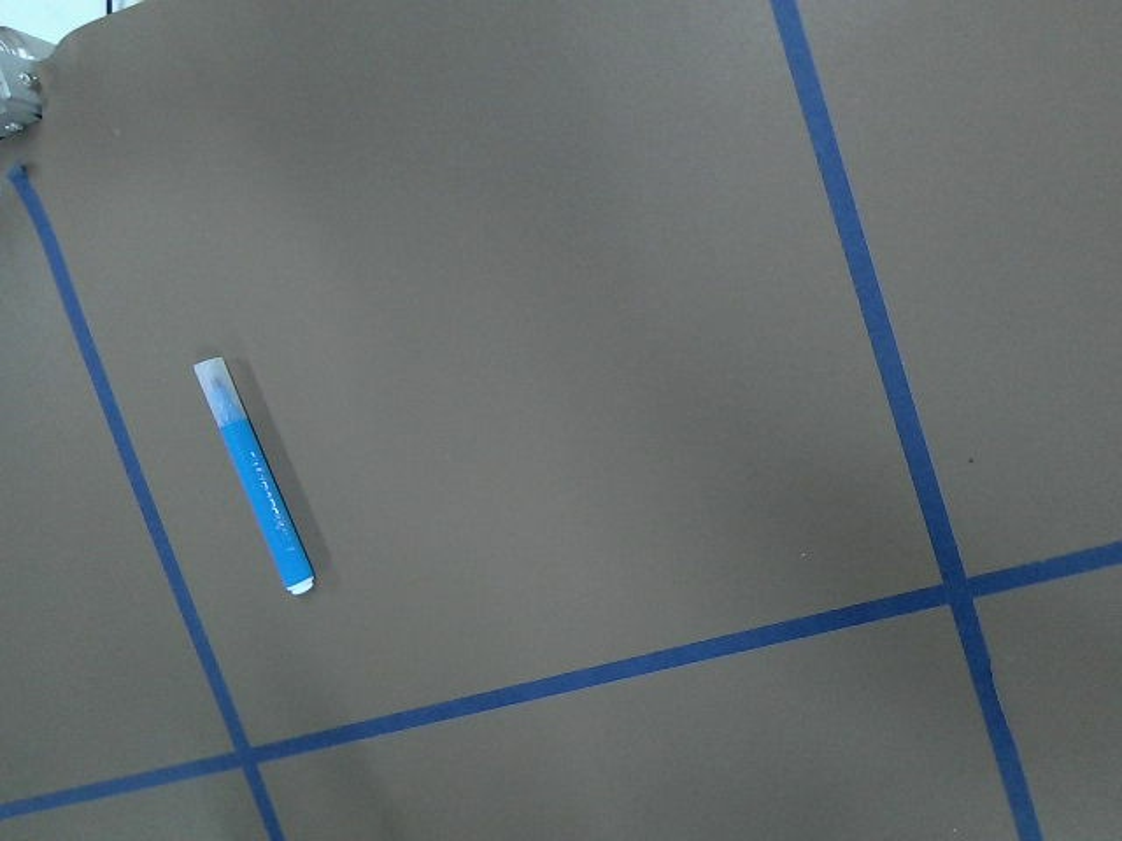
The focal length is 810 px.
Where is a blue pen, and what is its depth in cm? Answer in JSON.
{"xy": [213, 372], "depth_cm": 42.8}
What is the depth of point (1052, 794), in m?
0.373
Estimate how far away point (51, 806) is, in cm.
50.4
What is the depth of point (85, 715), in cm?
48.8
